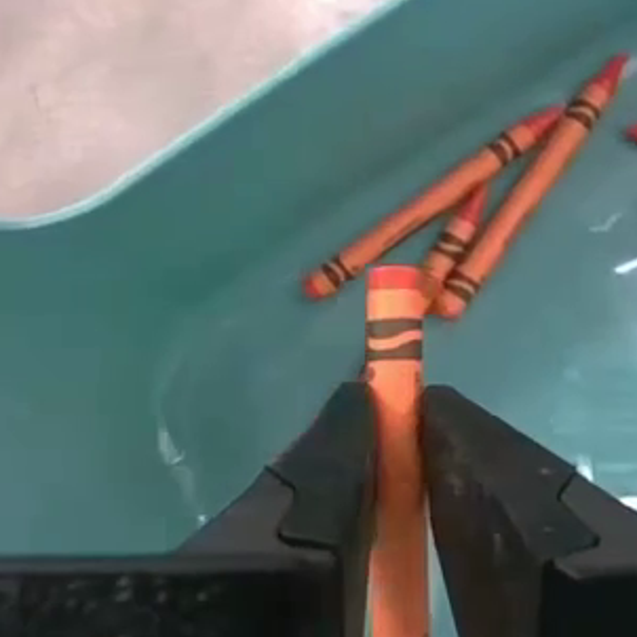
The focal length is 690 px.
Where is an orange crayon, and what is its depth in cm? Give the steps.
Pixel: (581, 112)
Edges: (443, 313), (623, 55)
Apparent size = sqrt((623 - 443)^2 + (313 - 55)^2) = 315 px
Actual size: about 9.0 cm
Distance = focal length * actual size / apparent size = 690 * 9.0 / 315 = 19.7 cm
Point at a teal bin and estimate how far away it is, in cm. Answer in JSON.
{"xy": [20, 387], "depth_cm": 15.1}
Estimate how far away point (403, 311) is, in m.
0.103
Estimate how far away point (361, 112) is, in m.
0.164
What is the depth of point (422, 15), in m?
0.143
